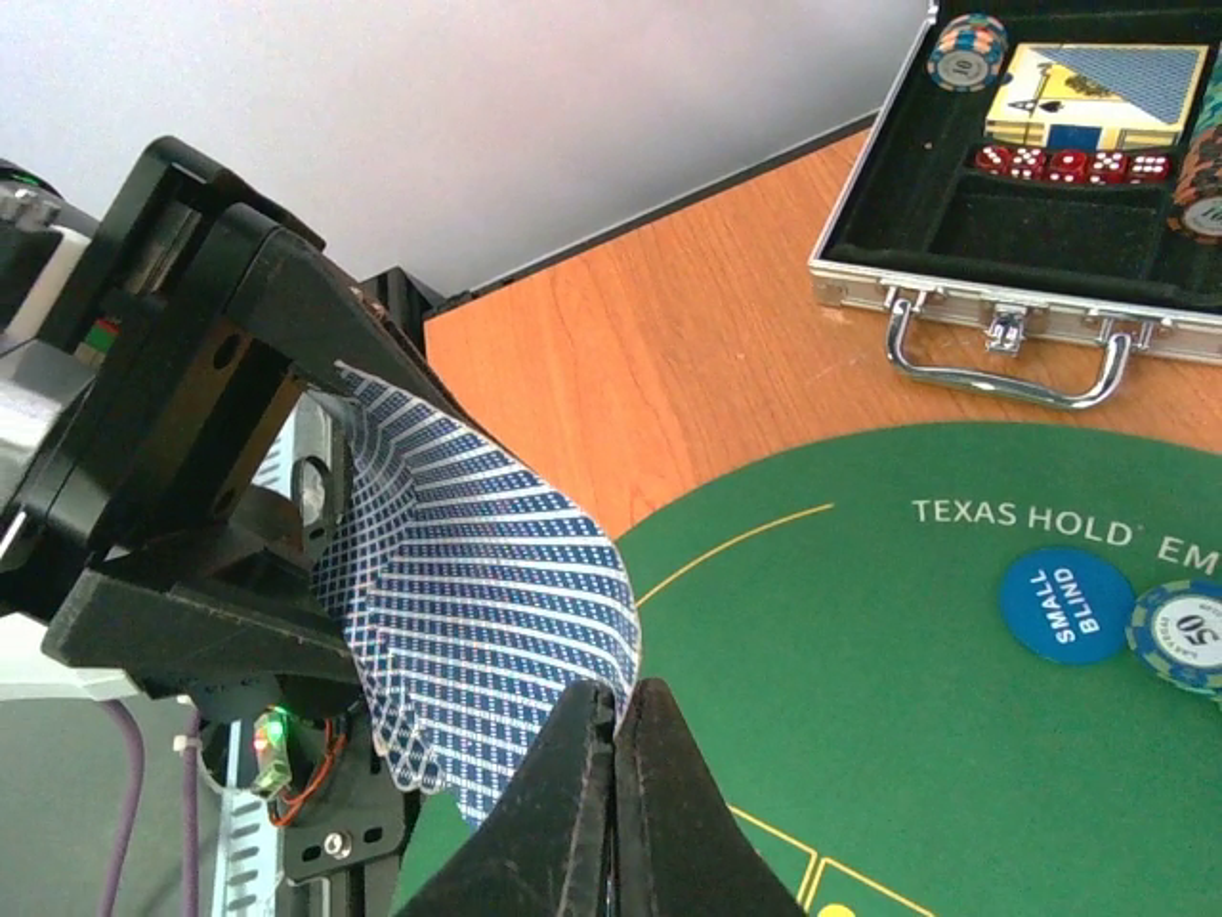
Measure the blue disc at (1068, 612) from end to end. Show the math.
True size ≈ 4.8 cm
Endpoints: (1068, 549), (1068, 663)
Size in pixels = 663 - 549 = 114 px
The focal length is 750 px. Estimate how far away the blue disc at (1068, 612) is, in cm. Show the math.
Depth = focal length · true size / size in pixels = 750 · 4.8 / 114 = 31.6 cm
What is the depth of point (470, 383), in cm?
49.1
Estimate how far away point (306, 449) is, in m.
0.49
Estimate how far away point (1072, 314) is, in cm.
33.8
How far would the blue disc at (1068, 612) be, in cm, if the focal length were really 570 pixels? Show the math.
Depth = focal length · true size / size in pixels = 570 · 4.8 / 114 = 24.0 cm
